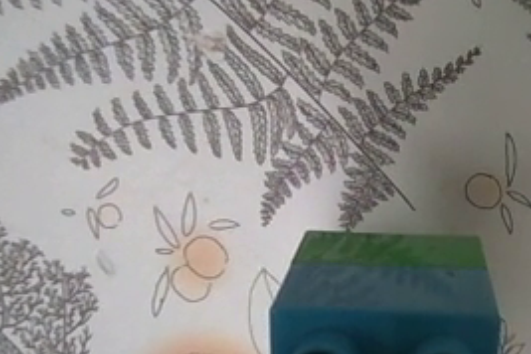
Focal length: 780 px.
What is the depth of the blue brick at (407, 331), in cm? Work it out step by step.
True size ≈ 3.2 cm
Opposite edges: (270, 326), (499, 335)
Size in the image = √((499 − 270)² + (335 − 326)²) = 229 px
Distance = focal length × true size ÷ size in the image = 780 × 3.2 ÷ 229 = 10.9 cm
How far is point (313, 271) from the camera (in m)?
0.125
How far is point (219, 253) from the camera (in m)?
0.184
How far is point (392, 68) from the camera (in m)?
0.168
